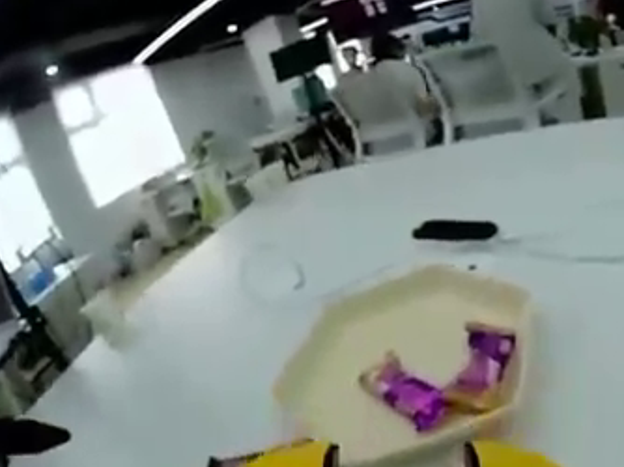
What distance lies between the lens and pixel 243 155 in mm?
3949

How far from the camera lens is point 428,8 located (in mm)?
4778

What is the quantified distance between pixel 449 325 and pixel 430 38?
5.508m

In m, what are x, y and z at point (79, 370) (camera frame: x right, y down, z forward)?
(-0.443, 0.232, 0.607)

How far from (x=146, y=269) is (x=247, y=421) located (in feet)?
14.278

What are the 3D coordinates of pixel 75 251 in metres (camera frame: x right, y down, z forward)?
(-2.854, 0.148, 4.116)

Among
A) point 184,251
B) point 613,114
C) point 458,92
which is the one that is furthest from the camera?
point 184,251

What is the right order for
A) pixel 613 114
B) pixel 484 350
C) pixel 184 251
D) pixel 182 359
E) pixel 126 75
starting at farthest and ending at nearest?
pixel 126 75 > pixel 184 251 > pixel 613 114 > pixel 182 359 > pixel 484 350

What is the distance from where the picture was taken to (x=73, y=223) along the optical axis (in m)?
4.142

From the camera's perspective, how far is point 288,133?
12.537 feet

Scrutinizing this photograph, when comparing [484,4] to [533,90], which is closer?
[533,90]

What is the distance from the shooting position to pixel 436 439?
19.8 cm

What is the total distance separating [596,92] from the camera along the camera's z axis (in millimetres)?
1970

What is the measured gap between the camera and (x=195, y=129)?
542.0 centimetres

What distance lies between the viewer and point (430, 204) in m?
0.602

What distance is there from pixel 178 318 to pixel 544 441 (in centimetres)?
55.6

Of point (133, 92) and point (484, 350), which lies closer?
point (484, 350)

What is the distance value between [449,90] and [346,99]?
635 millimetres

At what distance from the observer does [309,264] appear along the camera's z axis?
581 mm

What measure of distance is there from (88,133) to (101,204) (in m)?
0.933

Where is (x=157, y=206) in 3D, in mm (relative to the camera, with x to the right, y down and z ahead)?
(-1860, -338, 4488)

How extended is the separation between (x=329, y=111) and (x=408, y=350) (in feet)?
12.712

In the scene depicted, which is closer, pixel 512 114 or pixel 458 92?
pixel 512 114
